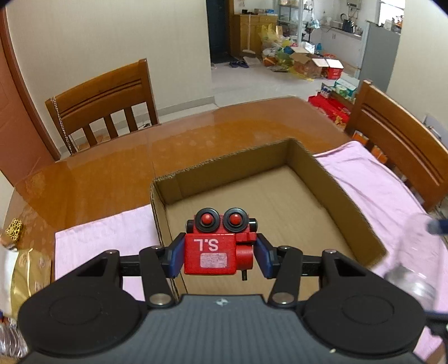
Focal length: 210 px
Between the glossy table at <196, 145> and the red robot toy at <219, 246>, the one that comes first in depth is the red robot toy.
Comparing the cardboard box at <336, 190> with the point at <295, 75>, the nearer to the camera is the cardboard box at <336, 190>.
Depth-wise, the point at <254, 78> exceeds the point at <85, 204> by 222 cm.
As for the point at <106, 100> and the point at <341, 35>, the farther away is the point at <341, 35>.
